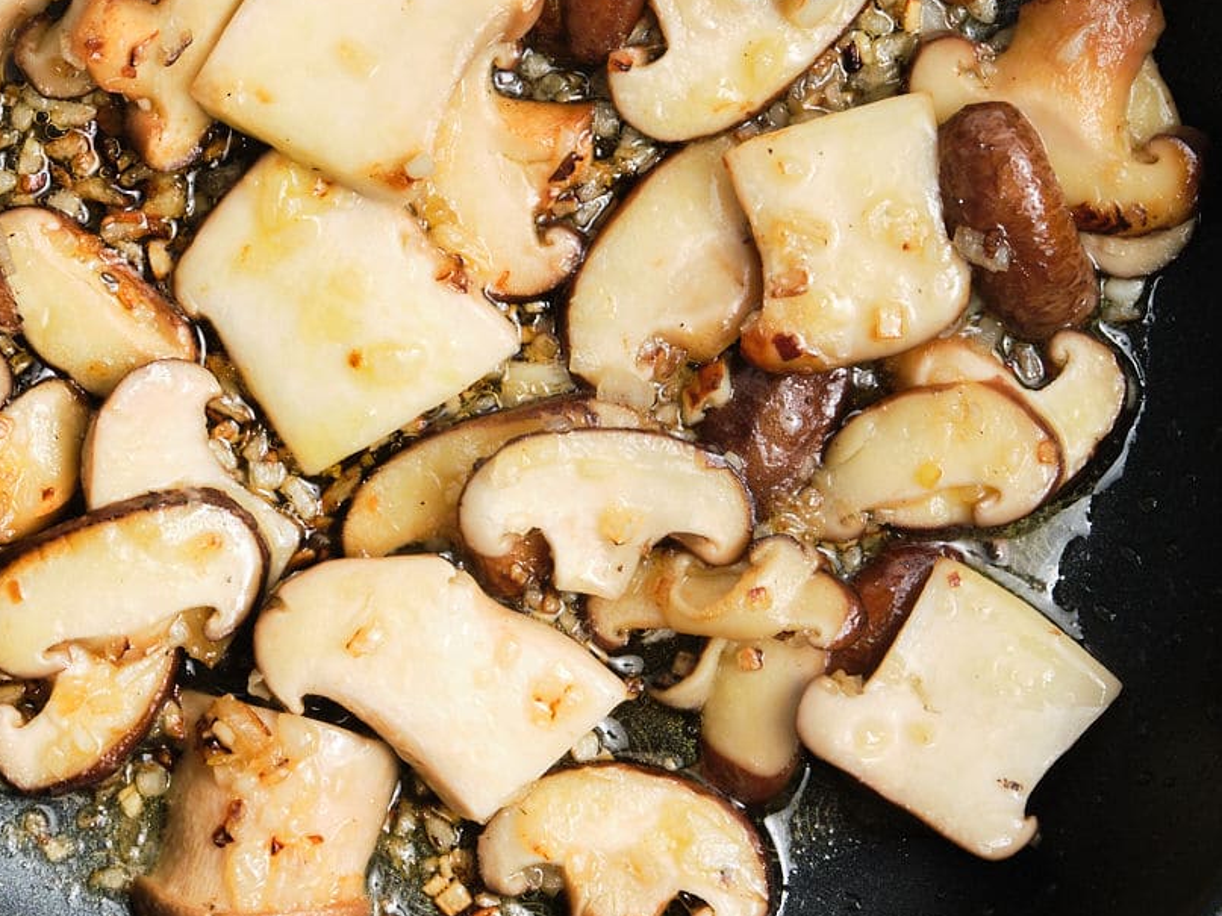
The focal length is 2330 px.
Tell me if the sliced mushroom at pixel 435,672 is nearer to the camera than 20 centimeters. (yes/no)
no
If I'm looking through this camera, how far away is point 1031,294, in centimeters? Leave out the unit.
34.1
What's the distance from my viewpoint to point 868,742, in centimeters? Leave out the unit.
34.2
Please tell me the depth of point 701,280 as seen from the camera. I need it in centimeters. Leave out the unit.
34.7
How far away from the viewer does point 595,188 sit, in centimeters? Leave out the unit.
35.3
How far is point 595,188 from the sliced mushroom at pixel 435,672, in centimeters? Leave out the unit.
7.7
